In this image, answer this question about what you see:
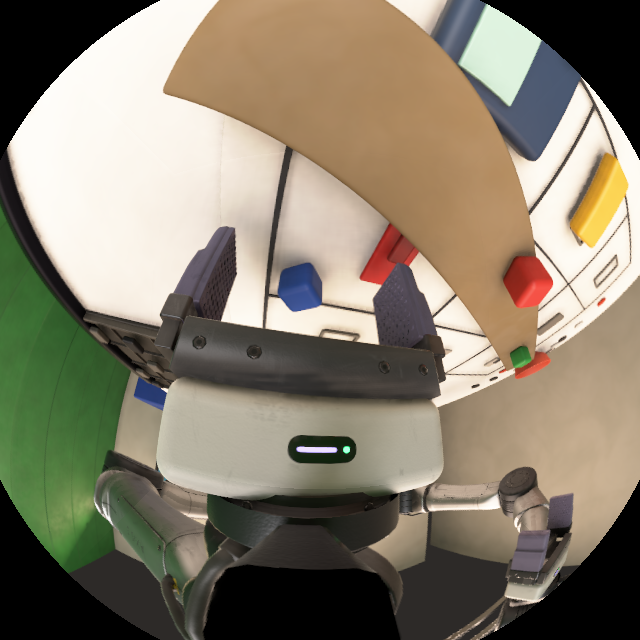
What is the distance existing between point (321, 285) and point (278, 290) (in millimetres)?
36

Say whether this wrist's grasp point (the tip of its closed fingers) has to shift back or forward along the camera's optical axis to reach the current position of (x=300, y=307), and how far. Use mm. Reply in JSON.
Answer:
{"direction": "forward", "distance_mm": 35}

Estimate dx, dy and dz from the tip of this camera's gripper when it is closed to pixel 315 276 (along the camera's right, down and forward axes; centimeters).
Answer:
(0.1, 0.0, 3.0)

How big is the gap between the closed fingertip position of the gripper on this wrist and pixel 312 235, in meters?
0.028

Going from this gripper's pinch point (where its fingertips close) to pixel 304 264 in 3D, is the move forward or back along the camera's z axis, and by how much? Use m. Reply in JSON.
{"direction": "forward", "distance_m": 0.029}

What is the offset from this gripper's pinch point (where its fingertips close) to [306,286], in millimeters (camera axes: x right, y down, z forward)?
(-5, 10, 18)

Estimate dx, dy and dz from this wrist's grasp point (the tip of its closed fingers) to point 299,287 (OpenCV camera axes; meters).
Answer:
(-0.010, 0.010, 0.019)

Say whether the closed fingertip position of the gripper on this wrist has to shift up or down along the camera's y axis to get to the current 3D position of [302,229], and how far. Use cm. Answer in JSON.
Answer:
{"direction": "up", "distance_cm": 2.8}

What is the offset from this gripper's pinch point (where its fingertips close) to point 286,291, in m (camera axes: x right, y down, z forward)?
(-0.020, 0.013, 0.022)

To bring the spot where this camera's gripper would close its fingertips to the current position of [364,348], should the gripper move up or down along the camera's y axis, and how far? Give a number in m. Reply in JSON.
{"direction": "down", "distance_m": 0.042}

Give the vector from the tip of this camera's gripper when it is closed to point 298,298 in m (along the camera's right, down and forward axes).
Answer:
(-0.011, 0.017, 0.026)

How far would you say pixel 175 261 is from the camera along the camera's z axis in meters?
0.159

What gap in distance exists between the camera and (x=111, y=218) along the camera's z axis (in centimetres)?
10.8

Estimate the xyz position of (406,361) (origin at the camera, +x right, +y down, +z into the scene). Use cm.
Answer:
(3.2, 1.5, 7.4)

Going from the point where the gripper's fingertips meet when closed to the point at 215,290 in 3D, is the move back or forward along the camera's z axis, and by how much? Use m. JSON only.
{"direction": "back", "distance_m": 0.035}

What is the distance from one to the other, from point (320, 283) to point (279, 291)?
34 mm

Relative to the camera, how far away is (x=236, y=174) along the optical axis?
0.100 meters

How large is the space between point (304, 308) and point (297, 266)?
0.032 m

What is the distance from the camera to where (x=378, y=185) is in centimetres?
7.6

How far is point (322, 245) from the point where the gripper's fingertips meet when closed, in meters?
0.029
